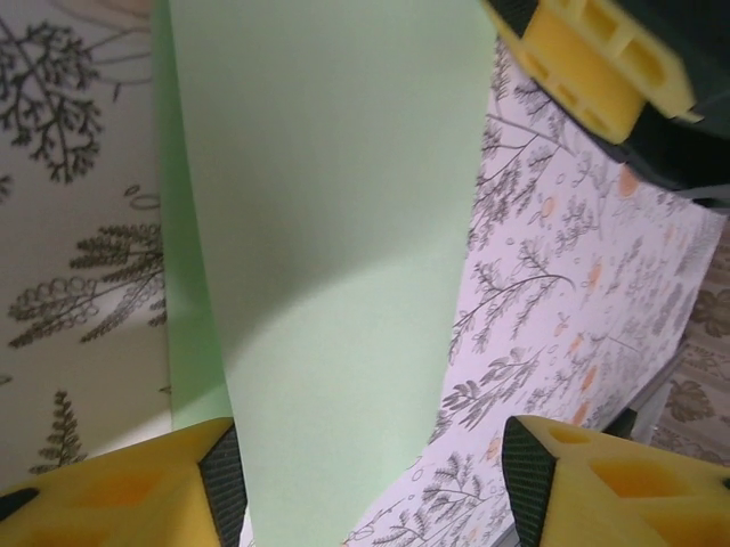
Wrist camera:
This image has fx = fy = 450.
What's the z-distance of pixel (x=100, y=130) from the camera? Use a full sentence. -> The camera sees pixel (x=100, y=130) at a depth of 0.074 metres.
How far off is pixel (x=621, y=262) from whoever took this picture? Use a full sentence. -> In this image, the depth of pixel (x=621, y=262) is roughly 0.288 metres.
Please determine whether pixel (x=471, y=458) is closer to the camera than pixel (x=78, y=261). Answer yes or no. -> No.
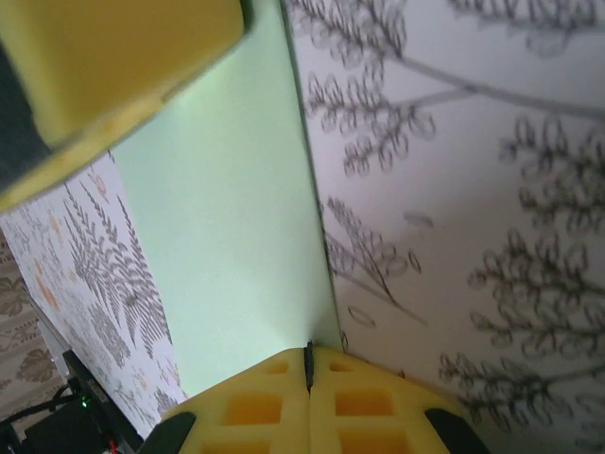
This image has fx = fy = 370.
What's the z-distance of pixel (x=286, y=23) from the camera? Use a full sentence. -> The camera sees pixel (x=286, y=23) at a depth of 0.064 metres.
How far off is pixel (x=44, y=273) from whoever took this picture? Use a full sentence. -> In this image, the depth of pixel (x=44, y=273) is roughly 0.363 metres.
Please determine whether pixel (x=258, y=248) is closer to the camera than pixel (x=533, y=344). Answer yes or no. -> No.
